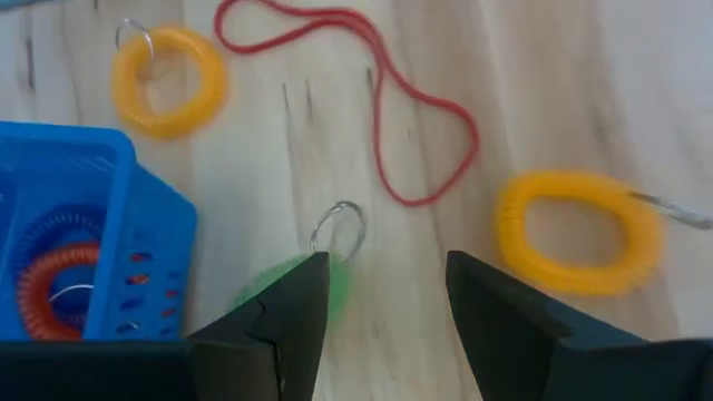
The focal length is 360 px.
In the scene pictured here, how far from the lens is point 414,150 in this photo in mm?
144

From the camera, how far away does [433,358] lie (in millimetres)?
132

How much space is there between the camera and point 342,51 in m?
0.153

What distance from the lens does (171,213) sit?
0.126 metres

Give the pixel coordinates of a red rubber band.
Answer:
[384,111]

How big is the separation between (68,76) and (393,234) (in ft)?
0.557

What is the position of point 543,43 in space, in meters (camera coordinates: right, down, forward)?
(0.074, -0.064, 0.143)

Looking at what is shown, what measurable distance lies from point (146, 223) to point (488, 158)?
0.121m

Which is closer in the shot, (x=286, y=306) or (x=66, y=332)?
(x=286, y=306)

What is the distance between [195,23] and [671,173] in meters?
0.206

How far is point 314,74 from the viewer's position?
0.504 ft

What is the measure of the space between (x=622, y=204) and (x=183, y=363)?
0.478 ft

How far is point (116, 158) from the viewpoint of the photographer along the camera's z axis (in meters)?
0.105

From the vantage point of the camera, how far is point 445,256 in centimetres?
13.7

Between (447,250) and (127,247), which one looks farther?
(447,250)

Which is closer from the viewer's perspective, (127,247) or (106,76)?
(127,247)

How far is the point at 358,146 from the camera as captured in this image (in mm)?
147

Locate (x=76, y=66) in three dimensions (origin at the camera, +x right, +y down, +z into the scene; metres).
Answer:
(-0.134, -0.065, 0.169)
